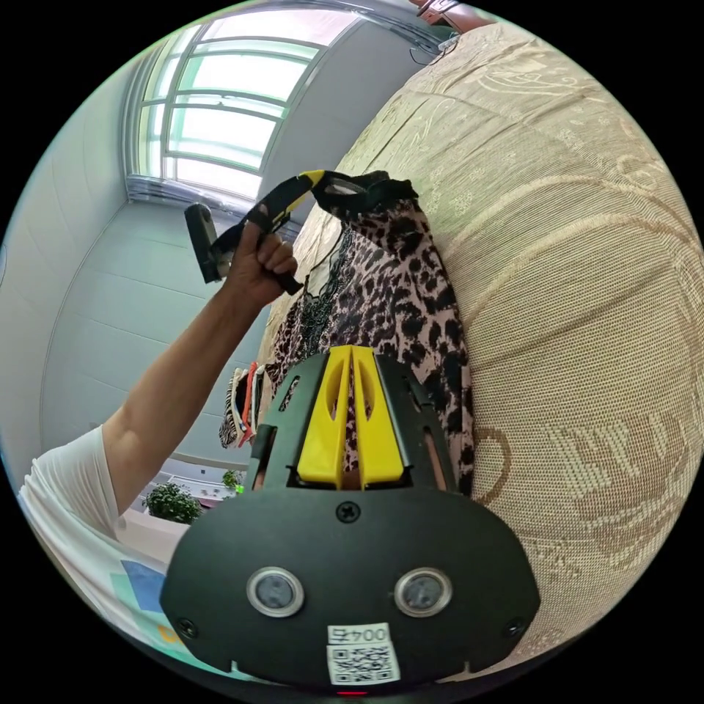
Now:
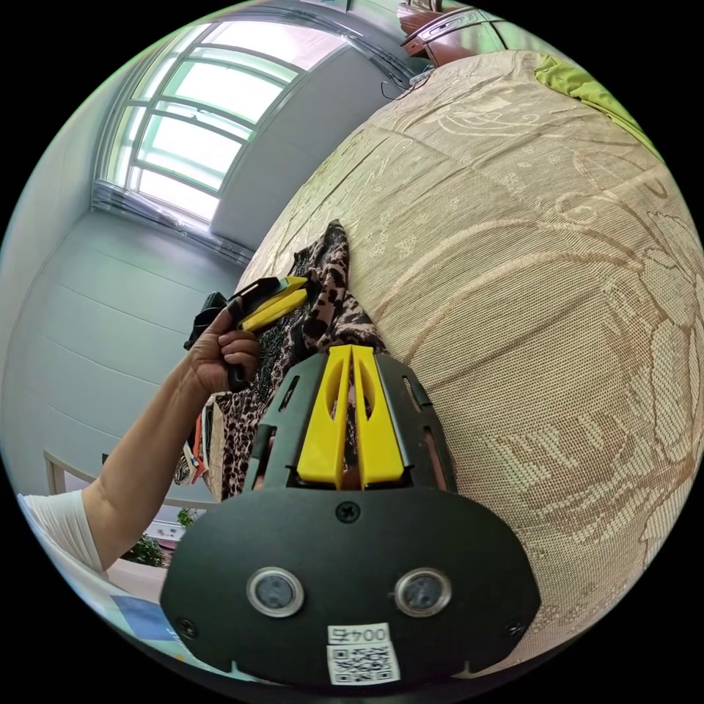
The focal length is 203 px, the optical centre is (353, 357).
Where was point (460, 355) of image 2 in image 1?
[527, 324]
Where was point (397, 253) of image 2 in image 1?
[452, 210]
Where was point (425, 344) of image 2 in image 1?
[487, 310]
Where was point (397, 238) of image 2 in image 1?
[450, 196]
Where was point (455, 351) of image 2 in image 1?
[522, 320]
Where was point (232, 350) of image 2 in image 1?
moved
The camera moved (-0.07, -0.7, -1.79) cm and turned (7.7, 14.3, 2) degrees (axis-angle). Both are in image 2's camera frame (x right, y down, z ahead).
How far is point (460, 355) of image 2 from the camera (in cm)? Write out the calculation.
Match in image 1: (527, 324)
Lens distortion: too large to triangulate
Depth by eye ≈ 14.3 cm
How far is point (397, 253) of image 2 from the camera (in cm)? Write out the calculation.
Match in image 1: (452, 210)
Lens distortion: too large to triangulate
Depth by eye ≈ 23.1 cm
